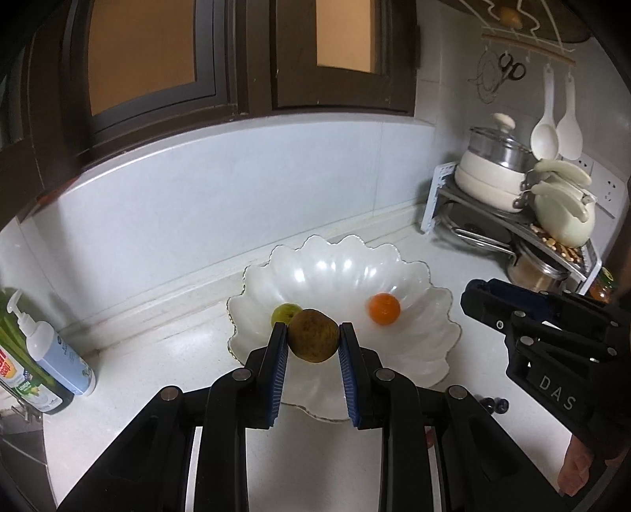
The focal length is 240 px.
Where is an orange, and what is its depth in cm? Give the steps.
Location: (384, 308)
Opposite edges: (384, 293), (384, 325)
Span in pixels = 325 − 293 = 32 px
Actual span ≈ 4.4 cm
Distance = focal length × actual span / span in pixels = 240 × 4.4 / 32 = 33.0 cm
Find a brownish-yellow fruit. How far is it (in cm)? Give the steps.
Location: (312, 333)
Opposite edges: (313, 309), (313, 362)
Span in pixels = 362 − 309 = 53 px
Actual span ≈ 2.5 cm
Distance = focal length × actual span / span in pixels = 240 × 2.5 / 53 = 11.3 cm
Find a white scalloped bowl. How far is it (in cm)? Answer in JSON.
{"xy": [334, 279], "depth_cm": 38.5}
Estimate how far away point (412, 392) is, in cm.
6.4
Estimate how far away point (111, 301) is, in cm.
27.1
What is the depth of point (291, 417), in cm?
23.6
